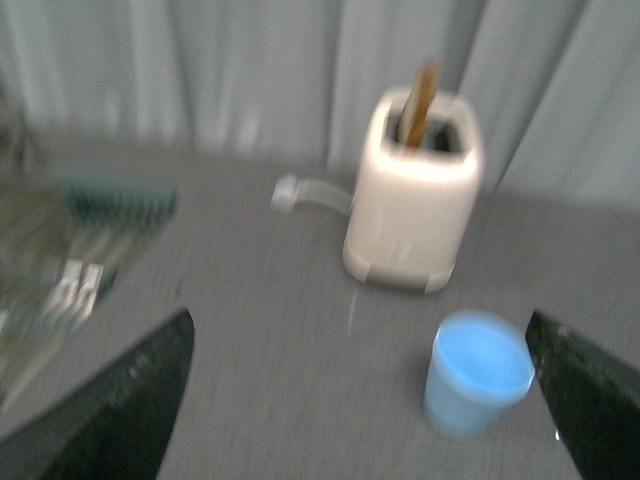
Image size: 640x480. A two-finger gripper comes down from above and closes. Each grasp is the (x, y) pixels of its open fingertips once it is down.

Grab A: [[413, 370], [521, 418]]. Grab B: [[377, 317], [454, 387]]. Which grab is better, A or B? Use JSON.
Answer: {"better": "A", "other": "finger_hits_object"}

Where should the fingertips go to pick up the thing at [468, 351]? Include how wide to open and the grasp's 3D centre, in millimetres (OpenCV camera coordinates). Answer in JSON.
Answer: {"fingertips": [[427, 339], [525, 399]], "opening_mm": 90, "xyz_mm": [132, 105, 341]}

